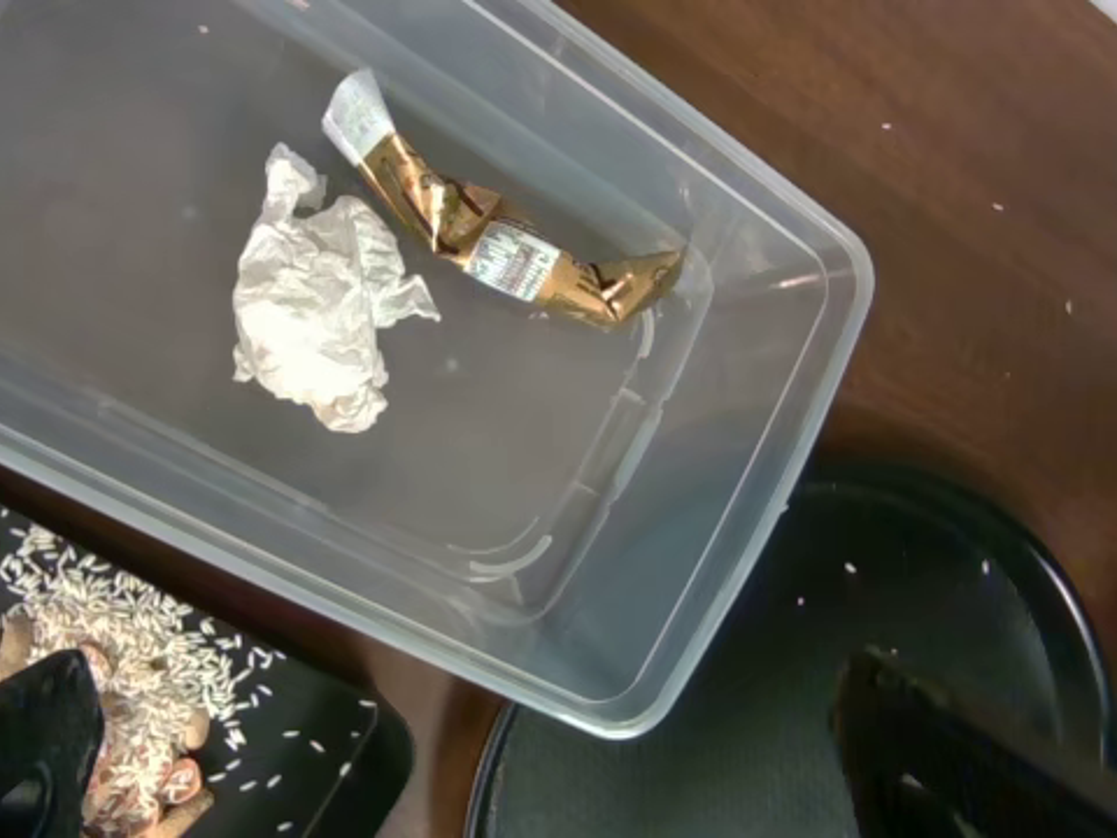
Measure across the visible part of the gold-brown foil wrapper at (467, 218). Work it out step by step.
Real span: about 12.5 cm
Endpoints: (361, 173), (656, 299)
Apparent span = sqrt((656 - 361)^2 + (299 - 173)^2) = 321 px
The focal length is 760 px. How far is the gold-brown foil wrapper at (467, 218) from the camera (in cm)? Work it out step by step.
Depth = focal length * real span / apparent span = 760 * 12.5 / 321 = 29.6 cm
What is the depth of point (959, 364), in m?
0.393
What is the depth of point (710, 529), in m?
0.260
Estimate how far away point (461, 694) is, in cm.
33.8
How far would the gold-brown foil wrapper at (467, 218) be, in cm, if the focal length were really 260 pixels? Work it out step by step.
Depth = focal length * real span / apparent span = 260 * 12.5 / 321 = 10.1 cm
